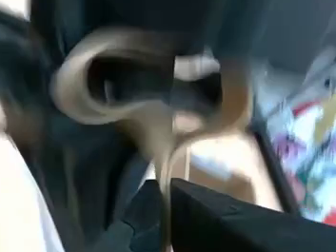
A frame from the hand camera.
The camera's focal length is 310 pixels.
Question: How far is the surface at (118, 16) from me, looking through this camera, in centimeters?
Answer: The surface at (118, 16) sits about 9.9 centimeters away.

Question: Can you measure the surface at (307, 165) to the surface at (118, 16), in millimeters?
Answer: They're about 1436 millimeters apart.

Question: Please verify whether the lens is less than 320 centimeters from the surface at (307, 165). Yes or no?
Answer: Yes.

